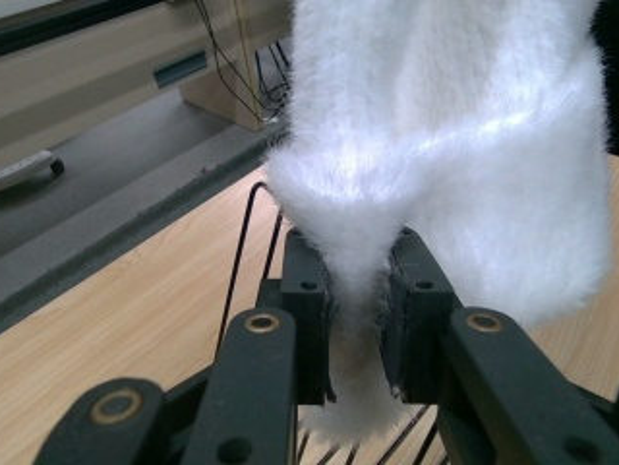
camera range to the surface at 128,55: 1295 mm
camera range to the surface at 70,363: 383 mm
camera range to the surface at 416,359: 79 mm
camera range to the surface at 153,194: 1541 mm
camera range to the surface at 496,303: 144 mm
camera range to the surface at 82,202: 1542 mm
